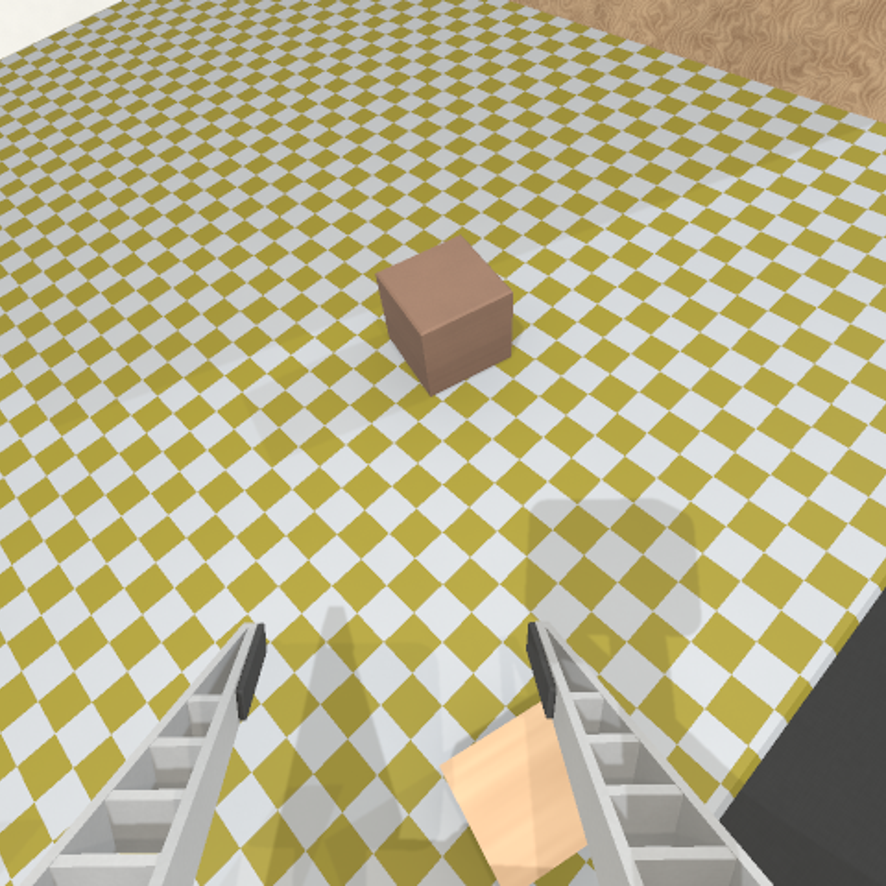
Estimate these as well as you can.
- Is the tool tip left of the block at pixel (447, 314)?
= yes
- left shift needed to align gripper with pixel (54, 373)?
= yes
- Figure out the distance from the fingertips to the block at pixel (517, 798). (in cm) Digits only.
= 4.7
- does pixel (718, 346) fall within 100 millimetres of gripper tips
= no
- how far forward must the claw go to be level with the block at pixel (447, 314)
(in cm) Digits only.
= 8.7
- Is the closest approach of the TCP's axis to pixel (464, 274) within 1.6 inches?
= no
